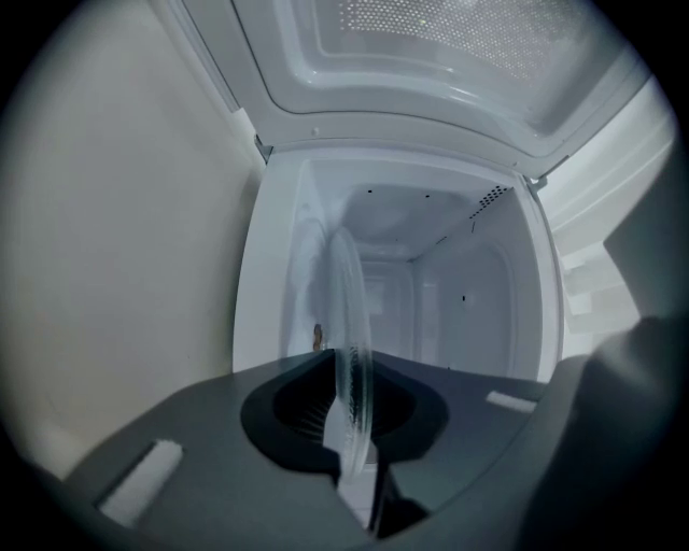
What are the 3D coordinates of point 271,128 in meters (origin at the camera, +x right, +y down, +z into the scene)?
(-0.044, -0.091, 0.078)

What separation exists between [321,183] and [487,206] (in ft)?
0.518

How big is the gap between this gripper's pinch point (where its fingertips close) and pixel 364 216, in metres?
0.160

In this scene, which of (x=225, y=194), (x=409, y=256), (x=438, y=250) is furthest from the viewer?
(x=409, y=256)

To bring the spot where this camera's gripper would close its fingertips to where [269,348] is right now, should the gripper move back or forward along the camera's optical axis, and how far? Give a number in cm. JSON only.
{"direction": "back", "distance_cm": 3.5}

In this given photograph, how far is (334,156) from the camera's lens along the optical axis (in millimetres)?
98

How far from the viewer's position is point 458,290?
0.191m

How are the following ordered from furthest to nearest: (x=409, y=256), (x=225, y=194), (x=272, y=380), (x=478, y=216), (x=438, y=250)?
(x=409, y=256) → (x=438, y=250) → (x=478, y=216) → (x=225, y=194) → (x=272, y=380)

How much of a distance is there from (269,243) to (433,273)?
0.263 meters

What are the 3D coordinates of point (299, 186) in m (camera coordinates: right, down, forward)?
(-0.027, -0.055, 0.095)

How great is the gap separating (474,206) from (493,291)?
0.086 metres

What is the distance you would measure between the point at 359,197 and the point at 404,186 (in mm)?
49

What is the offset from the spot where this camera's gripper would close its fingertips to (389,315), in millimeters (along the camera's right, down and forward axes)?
(89, 36, 213)

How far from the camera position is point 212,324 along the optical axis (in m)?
0.080

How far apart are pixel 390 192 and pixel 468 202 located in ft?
0.258

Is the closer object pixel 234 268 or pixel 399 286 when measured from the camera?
pixel 234 268

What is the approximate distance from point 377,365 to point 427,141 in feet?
0.471

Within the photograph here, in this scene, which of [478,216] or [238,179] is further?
[478,216]

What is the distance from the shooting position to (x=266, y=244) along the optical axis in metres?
0.085

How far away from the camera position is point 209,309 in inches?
3.08

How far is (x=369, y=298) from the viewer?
33.2 centimetres

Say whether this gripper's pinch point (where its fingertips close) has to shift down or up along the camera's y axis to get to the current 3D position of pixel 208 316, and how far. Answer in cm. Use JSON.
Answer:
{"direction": "up", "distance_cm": 2.8}

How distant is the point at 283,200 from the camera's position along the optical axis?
92 mm

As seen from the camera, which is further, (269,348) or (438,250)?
(438,250)

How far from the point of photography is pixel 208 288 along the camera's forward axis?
0.256 ft

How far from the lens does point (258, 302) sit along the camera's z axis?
79 mm

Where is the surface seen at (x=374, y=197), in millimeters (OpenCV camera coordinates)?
(34, -80, 161)
